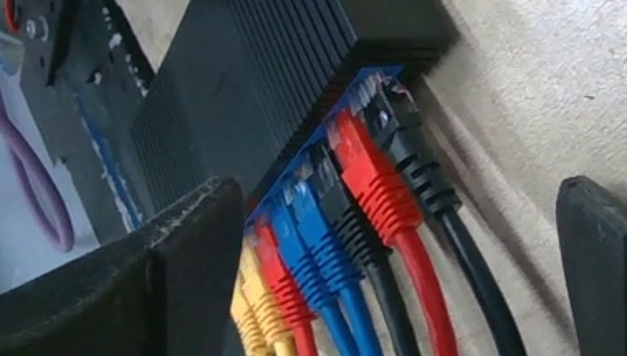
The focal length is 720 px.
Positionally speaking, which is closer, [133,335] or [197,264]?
[133,335]

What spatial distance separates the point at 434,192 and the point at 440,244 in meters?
0.029

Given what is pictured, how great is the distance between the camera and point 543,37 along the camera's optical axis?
150 millimetres

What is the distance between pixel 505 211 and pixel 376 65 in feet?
0.152

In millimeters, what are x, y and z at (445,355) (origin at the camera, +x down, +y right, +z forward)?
(41, 31, 168)

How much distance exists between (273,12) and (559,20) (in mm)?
72

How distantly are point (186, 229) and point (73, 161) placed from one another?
0.310 metres

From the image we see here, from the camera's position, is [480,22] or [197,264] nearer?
[197,264]

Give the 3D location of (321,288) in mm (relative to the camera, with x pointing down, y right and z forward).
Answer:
(31, 3, 206)

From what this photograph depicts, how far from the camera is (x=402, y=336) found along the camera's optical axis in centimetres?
18.1

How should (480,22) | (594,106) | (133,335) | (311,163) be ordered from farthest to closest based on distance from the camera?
(311,163) > (480,22) > (594,106) > (133,335)

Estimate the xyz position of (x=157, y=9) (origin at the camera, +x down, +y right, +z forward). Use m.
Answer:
(-0.071, -0.064, 0.304)

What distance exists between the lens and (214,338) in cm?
13.2

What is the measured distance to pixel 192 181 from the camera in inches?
9.41

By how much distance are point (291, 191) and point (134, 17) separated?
15.9 cm

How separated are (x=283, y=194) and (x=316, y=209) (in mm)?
15

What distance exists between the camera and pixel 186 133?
236 mm

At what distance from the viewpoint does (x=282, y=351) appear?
0.751 feet

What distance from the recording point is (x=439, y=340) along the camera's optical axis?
168 mm

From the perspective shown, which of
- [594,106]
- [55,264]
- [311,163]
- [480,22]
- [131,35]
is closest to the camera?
[594,106]

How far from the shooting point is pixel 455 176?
0.180 meters

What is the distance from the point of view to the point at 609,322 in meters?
0.112
